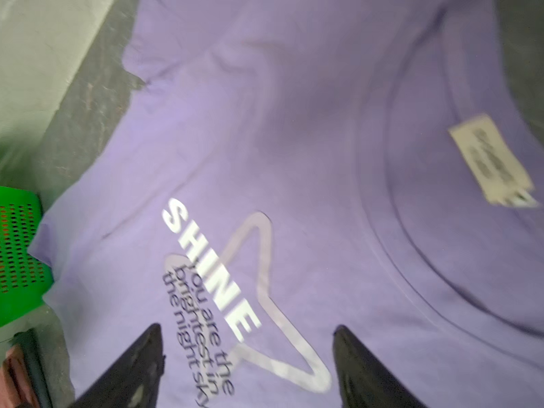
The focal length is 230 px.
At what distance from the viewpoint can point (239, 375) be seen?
20.5 cm

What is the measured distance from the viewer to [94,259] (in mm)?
309

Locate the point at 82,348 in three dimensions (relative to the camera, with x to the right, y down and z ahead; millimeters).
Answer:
(-310, 222, 342)

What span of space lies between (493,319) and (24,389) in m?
0.71

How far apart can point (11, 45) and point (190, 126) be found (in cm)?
30.3

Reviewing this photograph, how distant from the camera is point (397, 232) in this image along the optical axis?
0.486 feet

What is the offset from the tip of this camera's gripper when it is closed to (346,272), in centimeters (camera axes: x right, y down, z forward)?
(6.1, -0.7, 6.8)

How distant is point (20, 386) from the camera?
39.3 cm

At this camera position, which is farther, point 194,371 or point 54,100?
point 54,100

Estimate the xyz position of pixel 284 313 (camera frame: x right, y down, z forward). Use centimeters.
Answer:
(0.9, 8.2, 18.3)

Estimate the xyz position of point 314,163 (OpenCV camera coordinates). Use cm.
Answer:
(2.9, -2.7, 16.7)

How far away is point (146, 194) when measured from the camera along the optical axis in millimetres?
252

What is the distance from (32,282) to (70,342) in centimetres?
11.7

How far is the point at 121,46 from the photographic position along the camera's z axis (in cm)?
25.9

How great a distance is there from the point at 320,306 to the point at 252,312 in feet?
0.20

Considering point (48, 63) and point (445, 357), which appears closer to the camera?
point (445, 357)

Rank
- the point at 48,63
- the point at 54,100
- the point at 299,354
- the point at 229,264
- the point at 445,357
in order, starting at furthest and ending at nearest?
1. the point at 54,100
2. the point at 48,63
3. the point at 229,264
4. the point at 299,354
5. the point at 445,357

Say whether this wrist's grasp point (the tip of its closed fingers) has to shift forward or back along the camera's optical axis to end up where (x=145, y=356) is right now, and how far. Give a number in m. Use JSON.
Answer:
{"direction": "back", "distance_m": 0.026}

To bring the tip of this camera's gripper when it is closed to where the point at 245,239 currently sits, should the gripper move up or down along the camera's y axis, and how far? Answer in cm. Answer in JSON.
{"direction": "up", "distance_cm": 2.2}

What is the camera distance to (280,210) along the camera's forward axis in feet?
0.59

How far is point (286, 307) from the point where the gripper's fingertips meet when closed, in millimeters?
95

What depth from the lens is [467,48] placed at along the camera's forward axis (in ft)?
0.43

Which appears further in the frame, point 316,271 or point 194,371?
point 194,371

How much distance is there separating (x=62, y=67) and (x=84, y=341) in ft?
1.34

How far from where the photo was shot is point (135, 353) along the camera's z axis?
2.54 inches

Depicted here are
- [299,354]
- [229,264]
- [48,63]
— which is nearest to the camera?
[299,354]

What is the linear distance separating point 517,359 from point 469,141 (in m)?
0.10
